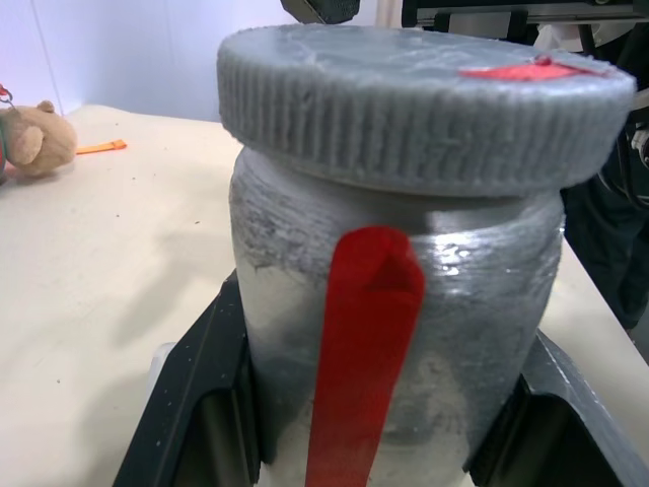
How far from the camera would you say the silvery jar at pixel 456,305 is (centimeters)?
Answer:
5.3 cm
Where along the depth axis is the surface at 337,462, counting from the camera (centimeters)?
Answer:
6.1 cm
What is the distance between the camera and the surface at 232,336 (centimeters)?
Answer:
6.6 cm
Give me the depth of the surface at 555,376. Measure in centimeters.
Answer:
6.2 cm
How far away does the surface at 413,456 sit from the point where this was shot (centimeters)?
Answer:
6.1 cm
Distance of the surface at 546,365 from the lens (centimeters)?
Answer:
6.4 cm
